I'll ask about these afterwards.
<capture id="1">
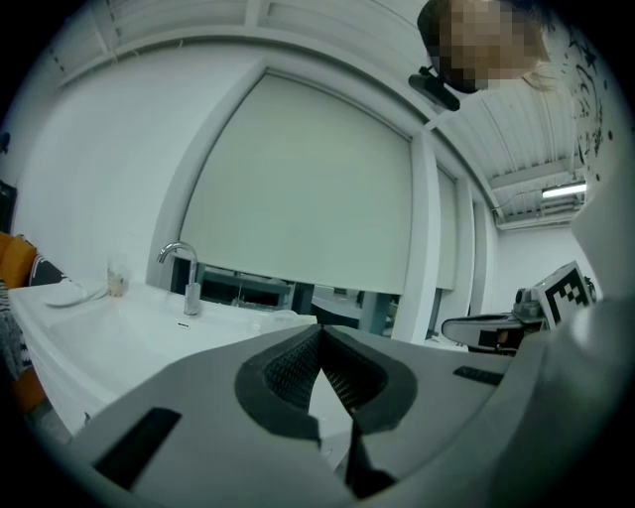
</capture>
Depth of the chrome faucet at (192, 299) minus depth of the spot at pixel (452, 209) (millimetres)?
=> -1143 millimeters
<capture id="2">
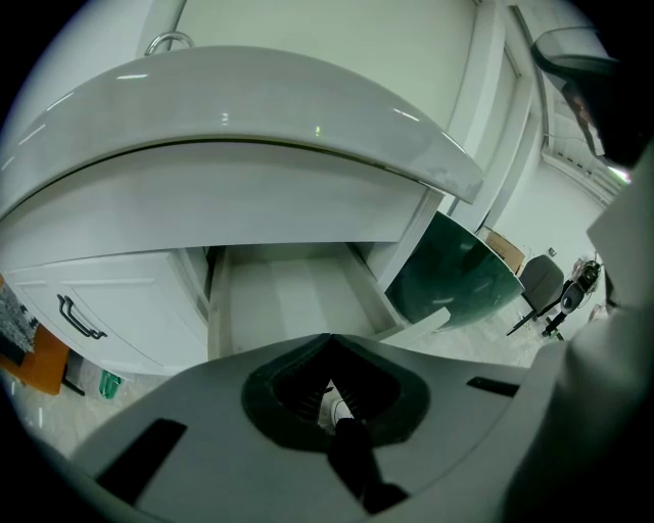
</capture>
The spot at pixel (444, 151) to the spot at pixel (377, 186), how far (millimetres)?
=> 76 millimeters
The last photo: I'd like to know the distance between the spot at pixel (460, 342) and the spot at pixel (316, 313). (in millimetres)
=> 1347 millimeters
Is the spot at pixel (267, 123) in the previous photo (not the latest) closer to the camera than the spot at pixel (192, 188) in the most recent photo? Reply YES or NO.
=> NO
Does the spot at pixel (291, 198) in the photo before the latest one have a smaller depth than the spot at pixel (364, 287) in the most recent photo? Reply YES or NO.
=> NO
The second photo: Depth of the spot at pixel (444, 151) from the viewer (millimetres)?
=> 108 millimeters
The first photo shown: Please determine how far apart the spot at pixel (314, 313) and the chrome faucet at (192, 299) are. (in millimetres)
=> 1269 millimeters
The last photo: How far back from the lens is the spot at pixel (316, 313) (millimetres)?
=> 261 millimeters
